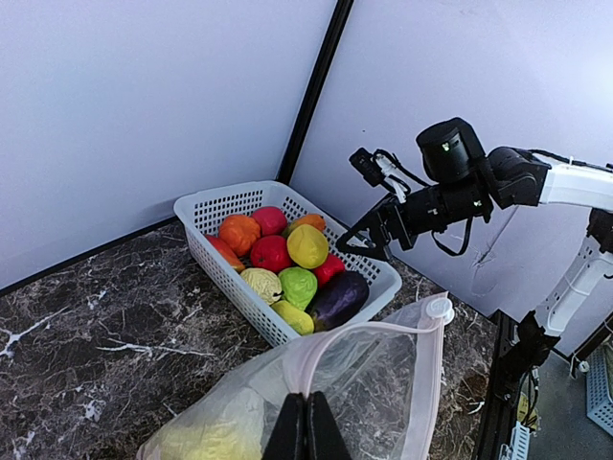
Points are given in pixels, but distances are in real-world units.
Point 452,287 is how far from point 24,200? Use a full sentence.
Point 452,287 lies at a distance from point 24,200 of about 0.958 m.
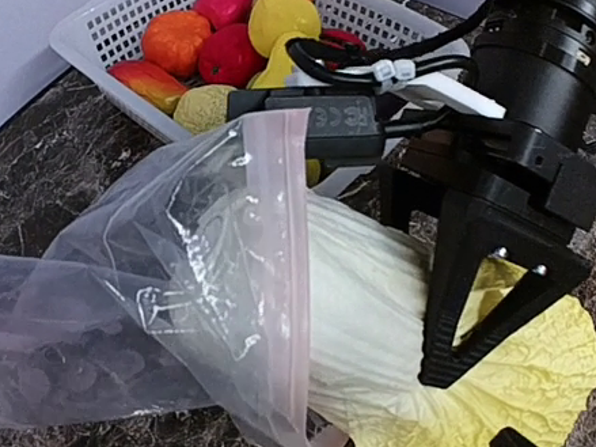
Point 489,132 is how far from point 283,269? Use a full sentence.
Point 489,132 lies at a distance from point 283,269 of about 0.080 m.
